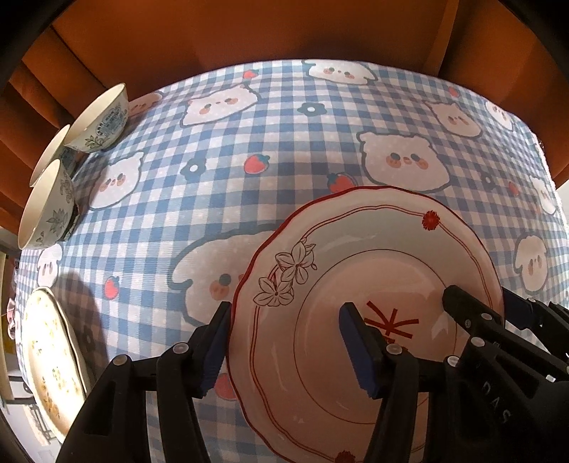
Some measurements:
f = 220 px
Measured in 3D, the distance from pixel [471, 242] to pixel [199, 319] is 199 mm.
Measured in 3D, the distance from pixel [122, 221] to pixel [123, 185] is 52 mm.
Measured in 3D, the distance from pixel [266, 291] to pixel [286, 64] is 318 mm.
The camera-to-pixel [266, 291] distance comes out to 109 mm.
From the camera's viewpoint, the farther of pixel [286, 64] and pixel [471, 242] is pixel [286, 64].
